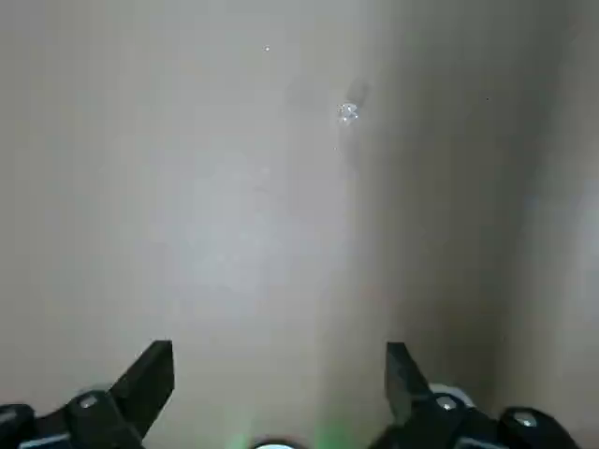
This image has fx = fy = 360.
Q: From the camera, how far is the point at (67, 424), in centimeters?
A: 9.0 centimeters
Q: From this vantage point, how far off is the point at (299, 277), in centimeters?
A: 60.8 centimeters
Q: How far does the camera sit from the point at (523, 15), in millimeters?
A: 507 millimeters
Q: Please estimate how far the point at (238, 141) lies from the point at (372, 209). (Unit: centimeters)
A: 23.6 centimeters
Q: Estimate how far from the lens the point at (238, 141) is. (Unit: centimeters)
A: 55.9 centimeters
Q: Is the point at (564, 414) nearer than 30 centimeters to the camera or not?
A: No
